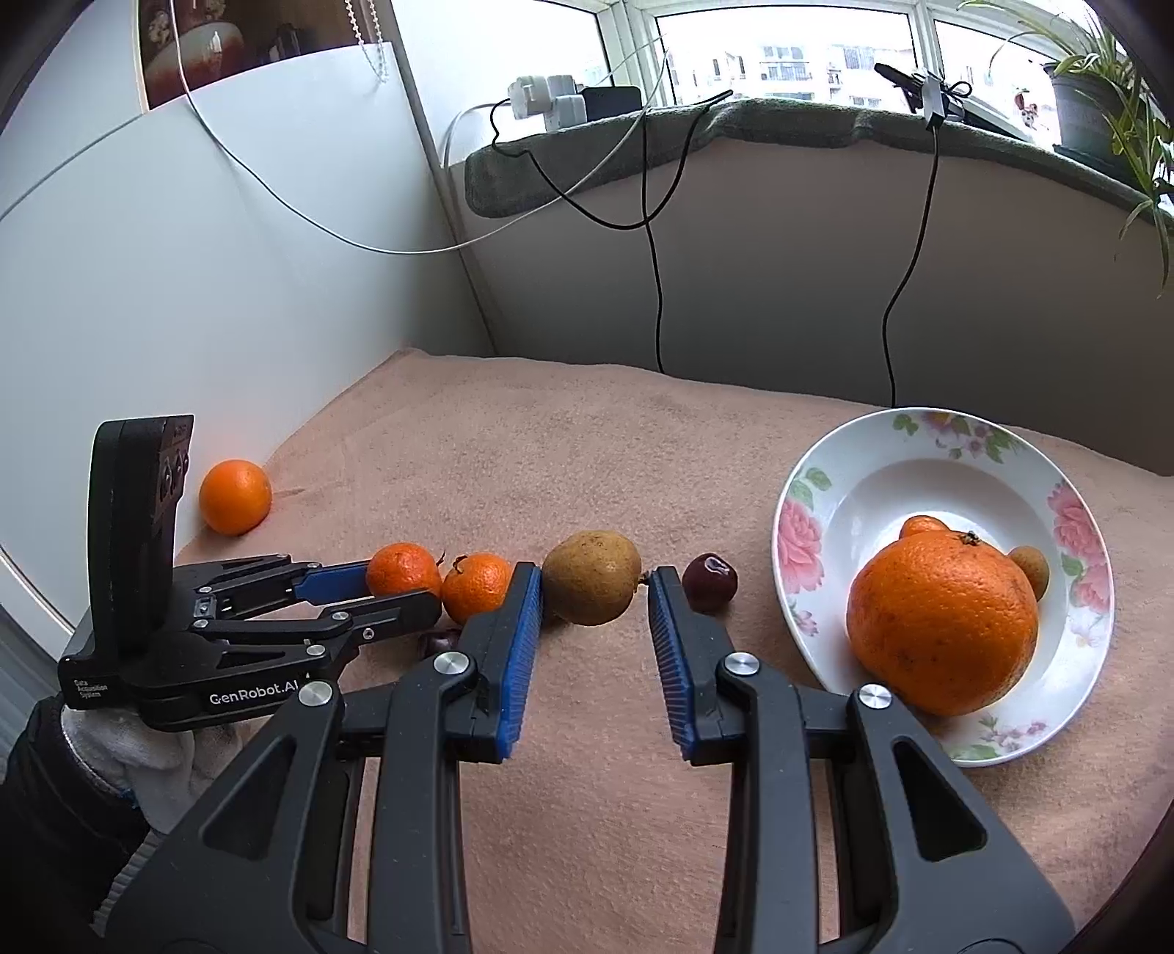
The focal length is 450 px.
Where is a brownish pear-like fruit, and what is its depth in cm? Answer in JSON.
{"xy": [591, 577], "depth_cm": 11.2}
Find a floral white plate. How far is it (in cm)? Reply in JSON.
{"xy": [829, 505], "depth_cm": 18.4}
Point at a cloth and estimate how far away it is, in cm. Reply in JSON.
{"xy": [660, 456], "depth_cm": 26.2}
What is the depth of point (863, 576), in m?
0.13
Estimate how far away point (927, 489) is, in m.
0.18
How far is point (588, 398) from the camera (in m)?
0.32
